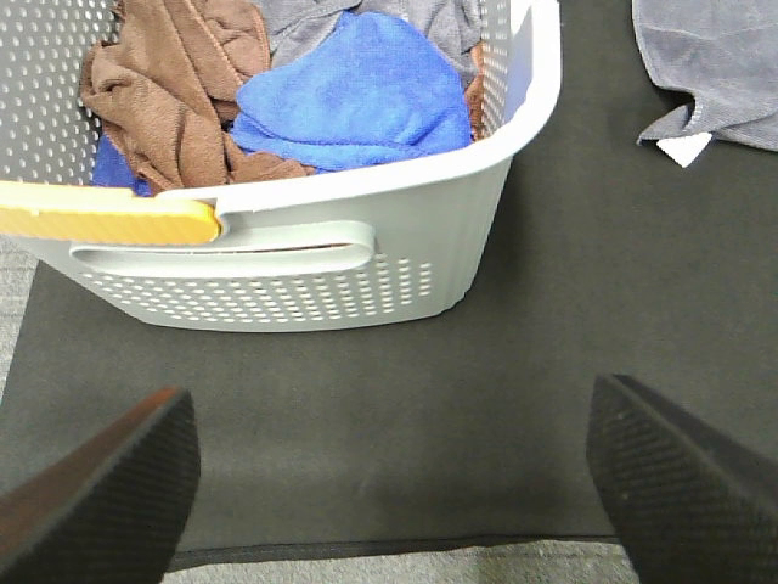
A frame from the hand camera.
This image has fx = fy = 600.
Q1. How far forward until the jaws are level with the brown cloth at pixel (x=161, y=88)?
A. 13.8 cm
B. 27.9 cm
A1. B

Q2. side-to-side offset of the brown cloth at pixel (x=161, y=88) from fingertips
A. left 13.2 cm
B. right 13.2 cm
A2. A

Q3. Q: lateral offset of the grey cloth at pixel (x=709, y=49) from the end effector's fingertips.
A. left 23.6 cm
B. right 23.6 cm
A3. B

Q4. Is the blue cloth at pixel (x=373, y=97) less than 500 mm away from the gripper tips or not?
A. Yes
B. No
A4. A

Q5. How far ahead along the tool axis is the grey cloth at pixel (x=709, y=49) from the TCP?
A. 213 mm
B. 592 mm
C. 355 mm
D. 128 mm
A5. C

